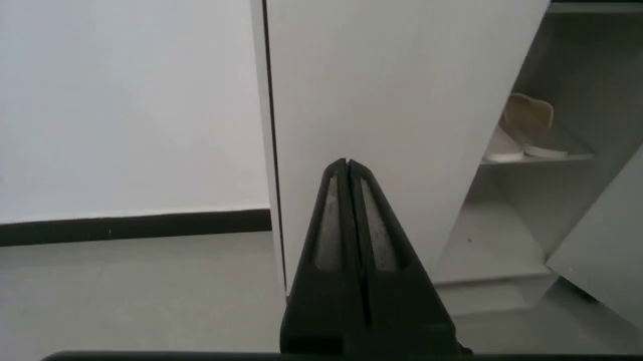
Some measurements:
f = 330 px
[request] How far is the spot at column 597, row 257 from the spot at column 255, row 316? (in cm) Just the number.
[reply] 58.8
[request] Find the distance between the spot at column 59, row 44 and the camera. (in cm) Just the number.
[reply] 49.7
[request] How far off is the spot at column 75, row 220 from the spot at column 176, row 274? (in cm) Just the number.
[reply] 25.3
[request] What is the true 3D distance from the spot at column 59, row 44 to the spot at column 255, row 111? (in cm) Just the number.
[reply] 30.8
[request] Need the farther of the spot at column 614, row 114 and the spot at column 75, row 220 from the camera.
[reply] spot at column 75, row 220
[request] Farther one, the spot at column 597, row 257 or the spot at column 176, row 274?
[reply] spot at column 176, row 274
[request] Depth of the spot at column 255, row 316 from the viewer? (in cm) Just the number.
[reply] 63.6
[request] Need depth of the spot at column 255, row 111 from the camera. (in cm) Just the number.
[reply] 59.3
